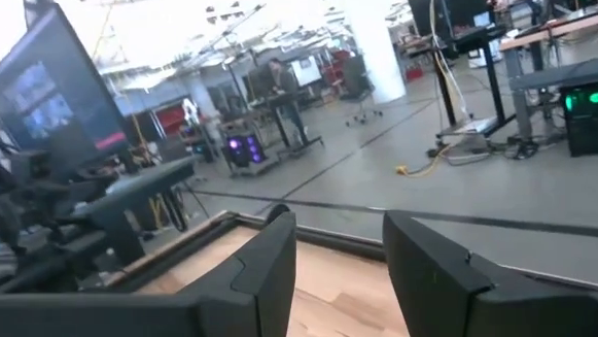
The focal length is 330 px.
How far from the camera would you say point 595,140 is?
6.689ft

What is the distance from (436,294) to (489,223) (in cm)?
206.8

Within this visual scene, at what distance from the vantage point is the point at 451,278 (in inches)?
2.53

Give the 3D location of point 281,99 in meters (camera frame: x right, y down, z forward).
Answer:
(-0.254, -1.014, 4.934)

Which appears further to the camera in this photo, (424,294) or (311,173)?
(311,173)

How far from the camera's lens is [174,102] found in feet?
15.33

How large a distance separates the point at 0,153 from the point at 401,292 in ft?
2.33

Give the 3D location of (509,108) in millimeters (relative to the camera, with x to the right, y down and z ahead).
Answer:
(1998, -565, 3081)

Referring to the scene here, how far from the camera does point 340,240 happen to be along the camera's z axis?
55.2 cm

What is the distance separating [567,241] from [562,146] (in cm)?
116.9

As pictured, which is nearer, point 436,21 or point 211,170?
point 436,21

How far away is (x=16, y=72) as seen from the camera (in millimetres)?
1071

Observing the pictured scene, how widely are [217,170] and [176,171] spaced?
3.94m

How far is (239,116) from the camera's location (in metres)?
5.02

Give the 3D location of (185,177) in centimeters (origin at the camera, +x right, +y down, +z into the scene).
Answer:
(-41.6, 3.4, 124.3)

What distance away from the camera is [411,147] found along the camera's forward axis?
11.193ft

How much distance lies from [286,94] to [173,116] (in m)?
1.63

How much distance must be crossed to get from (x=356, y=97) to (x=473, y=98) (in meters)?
1.83

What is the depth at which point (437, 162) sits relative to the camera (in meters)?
2.87

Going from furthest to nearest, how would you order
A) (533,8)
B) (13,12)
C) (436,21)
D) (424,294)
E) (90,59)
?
1. (13,12)
2. (436,21)
3. (533,8)
4. (90,59)
5. (424,294)

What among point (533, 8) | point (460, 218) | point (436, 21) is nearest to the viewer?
point (460, 218)

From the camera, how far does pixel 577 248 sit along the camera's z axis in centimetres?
143.7
